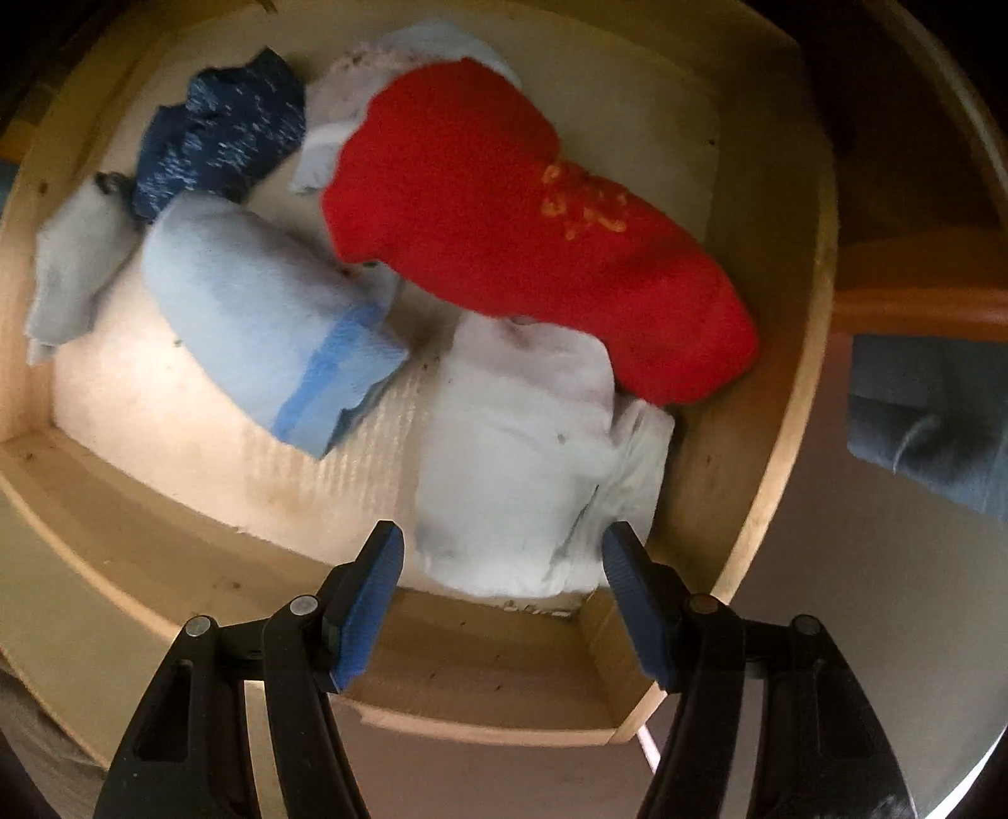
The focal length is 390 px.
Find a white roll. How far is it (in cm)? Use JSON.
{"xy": [523, 467], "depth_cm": 12.1}
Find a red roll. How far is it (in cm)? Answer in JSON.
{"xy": [504, 208], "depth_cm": 8.8}
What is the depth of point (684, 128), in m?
0.127
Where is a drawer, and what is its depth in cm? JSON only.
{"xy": [775, 391], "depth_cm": 9.6}
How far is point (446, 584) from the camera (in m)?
0.134
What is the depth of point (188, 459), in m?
0.138
